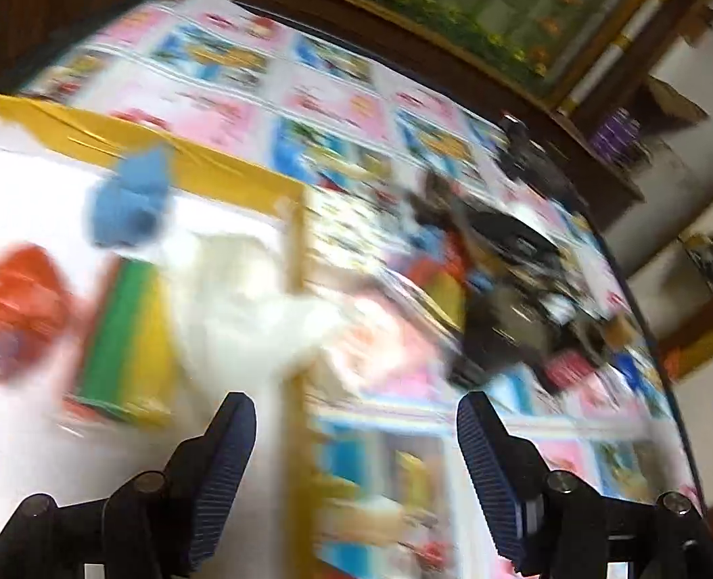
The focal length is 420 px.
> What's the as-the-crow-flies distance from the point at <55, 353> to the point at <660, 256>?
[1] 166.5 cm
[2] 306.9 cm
1
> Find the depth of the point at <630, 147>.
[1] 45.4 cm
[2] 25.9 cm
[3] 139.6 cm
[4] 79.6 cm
3
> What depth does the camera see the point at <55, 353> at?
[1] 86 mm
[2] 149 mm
2
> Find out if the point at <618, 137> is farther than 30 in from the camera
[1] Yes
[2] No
1
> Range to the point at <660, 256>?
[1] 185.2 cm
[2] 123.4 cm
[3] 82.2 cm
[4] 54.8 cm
2
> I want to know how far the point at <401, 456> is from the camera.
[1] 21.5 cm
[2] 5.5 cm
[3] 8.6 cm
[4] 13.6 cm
1
